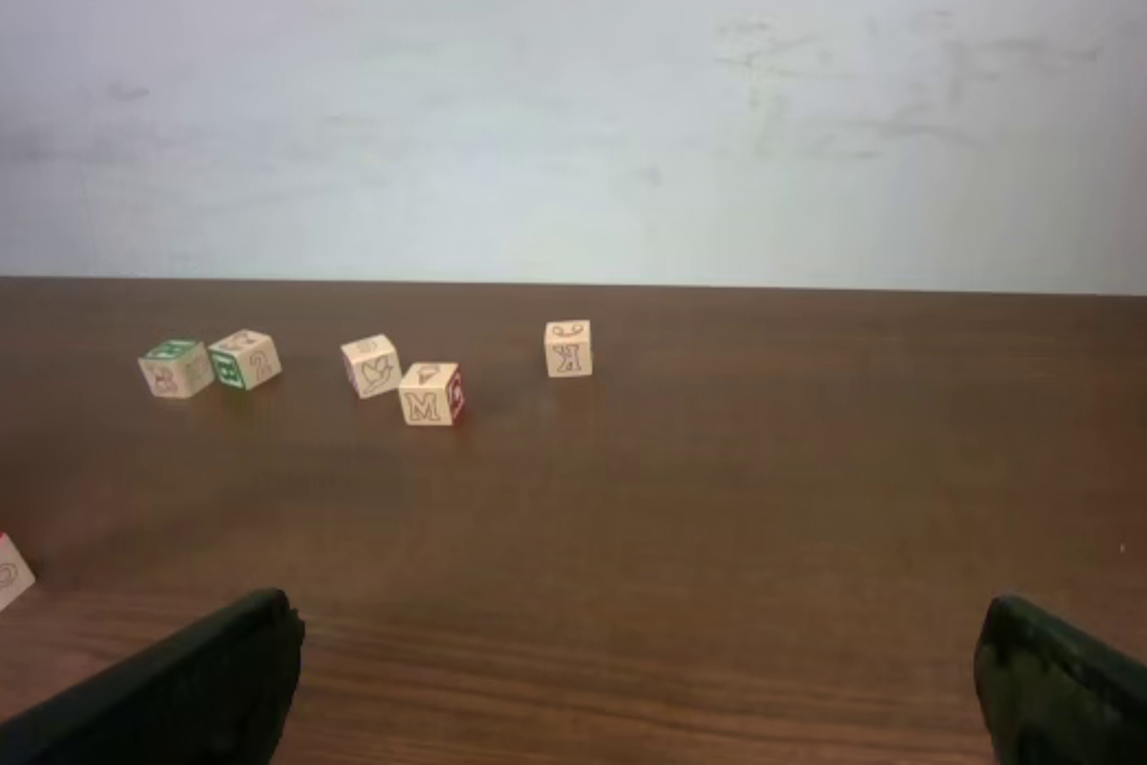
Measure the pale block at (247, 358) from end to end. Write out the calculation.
True span ≈ 4.4 cm
Edge pixels: (216, 374), (273, 346)
Span in the image = √((273 − 216)² + (374 − 346)²) = 64 px
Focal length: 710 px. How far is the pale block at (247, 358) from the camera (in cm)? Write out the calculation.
Distance from the camera = focal length × true span ÷ span in the image = 710 × 4.4 ÷ 64 = 48.8 cm
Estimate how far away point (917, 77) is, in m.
0.52
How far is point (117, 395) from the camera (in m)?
0.50
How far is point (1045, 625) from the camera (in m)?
0.08
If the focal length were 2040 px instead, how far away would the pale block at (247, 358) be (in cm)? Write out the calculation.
Distance from the camera = focal length × true span ÷ span in the image = 2040 × 4.4 ÷ 64 = 140.2 cm
